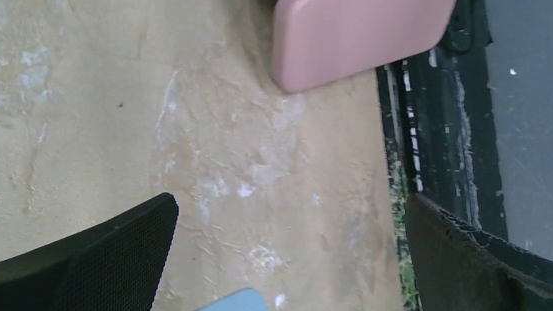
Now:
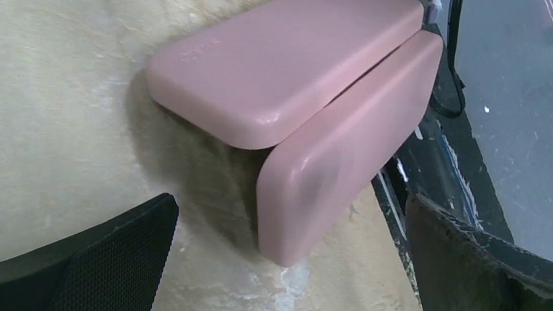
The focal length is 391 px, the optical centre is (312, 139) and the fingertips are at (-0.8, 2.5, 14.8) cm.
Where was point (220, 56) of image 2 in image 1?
out of view
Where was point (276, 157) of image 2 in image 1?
out of view
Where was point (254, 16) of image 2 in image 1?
out of view
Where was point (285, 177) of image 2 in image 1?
[291, 3]
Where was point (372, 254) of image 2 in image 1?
[359, 126]
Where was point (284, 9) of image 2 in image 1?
out of view
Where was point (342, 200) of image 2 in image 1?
[339, 62]
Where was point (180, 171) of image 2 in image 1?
[234, 5]
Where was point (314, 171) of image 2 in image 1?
[314, 11]
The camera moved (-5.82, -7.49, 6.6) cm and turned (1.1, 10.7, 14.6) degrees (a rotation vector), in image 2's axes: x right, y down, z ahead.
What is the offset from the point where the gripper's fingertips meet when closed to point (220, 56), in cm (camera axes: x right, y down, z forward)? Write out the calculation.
In image 1: out of view, so can't triangulate
Estimated depth ≈ 16.2 cm
Right of the camera = (x − centre x) × depth / focal length = (220 − 312) × 16.2 / 391 = -3.8 cm
Down from the camera = (y − centre y) × depth / focal length = (56 − 139) × 16.2 / 391 = -3.4 cm
Offset = (right, down, depth) − fingertips = (-3.8, -3.4, 16.2) − (-0.8, 2.5, 14.8) = (-3.0, -5.9, 1.4) cm
Between the fingers? no
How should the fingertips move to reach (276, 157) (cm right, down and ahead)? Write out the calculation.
In image 1: out of view, so can't triangulate
Estimated depth ≈ 14.5 cm
Right of the camera = (x − centre x) × depth / focal length = (276 − 312) × 14.5 / 391 = -1.3 cm
Down from the camera = (y − centre y) × depth / focal length = (157 − 139) × 14.5 / 391 = 0.7 cm
Offset = (right, down, depth) − fingertips = (-1.3, 0.7, 14.5) − (-0.8, 2.5, 14.8) = (-0.5, -1.8, -0.3) cm
Between the fingers? maybe
